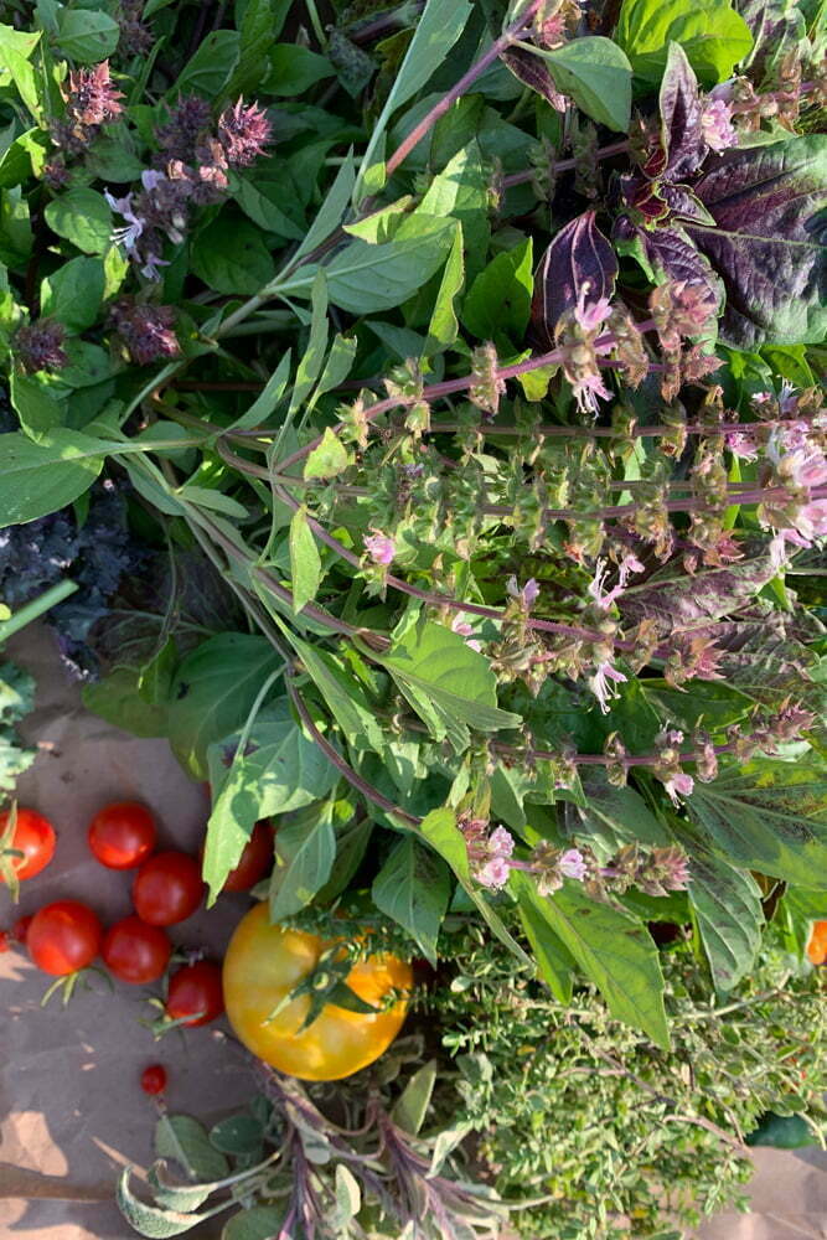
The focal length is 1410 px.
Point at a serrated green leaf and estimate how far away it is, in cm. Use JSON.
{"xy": [216, 693], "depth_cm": 50.6}
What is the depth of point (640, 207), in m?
0.402
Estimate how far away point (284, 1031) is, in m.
0.542
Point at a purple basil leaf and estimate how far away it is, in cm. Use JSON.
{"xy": [697, 597], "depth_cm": 41.9}
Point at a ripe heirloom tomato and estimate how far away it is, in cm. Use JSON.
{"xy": [279, 975], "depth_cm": 54.2}
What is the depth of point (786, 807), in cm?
44.1
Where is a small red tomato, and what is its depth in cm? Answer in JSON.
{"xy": [63, 938], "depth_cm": 55.3}
